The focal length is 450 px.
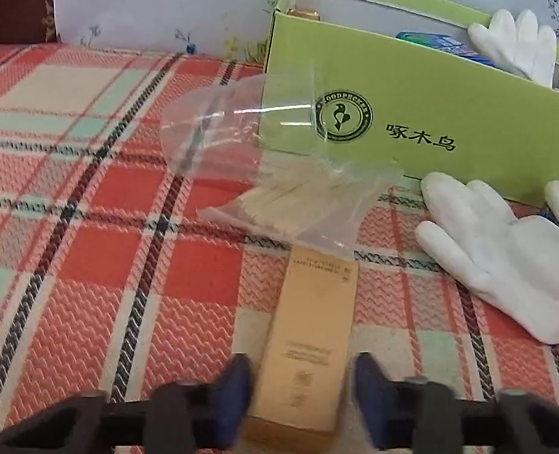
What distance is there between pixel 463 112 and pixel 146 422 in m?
0.235

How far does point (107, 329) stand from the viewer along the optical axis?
0.563ft

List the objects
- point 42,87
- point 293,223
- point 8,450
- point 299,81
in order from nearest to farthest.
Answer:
point 8,450, point 293,223, point 299,81, point 42,87

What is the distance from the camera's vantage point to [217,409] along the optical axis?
0.316 ft

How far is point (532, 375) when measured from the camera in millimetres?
183

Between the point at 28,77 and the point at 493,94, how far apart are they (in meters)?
0.339

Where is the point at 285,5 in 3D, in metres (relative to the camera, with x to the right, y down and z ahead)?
(0.002, -0.128, 0.238)

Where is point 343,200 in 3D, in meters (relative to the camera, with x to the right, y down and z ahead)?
(0.034, -0.014, 0.237)

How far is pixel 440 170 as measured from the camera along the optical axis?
0.274 m

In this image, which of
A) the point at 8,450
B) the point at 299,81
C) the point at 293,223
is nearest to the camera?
the point at 8,450

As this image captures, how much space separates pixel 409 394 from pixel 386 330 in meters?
0.094

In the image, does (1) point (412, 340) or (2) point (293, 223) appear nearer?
(1) point (412, 340)

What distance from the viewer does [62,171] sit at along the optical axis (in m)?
0.233

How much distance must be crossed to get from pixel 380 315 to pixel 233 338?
0.068 m

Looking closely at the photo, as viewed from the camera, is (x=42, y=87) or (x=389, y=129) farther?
(x=42, y=87)

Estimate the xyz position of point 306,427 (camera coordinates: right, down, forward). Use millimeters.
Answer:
(8, 63, 132)

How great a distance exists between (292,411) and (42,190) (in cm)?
17.7

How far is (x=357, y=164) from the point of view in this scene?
276 mm

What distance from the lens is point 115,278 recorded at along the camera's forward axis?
19.0cm

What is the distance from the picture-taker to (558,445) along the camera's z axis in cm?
7.0

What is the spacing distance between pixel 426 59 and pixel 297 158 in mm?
96

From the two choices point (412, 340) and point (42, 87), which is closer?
point (412, 340)

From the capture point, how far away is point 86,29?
372 millimetres
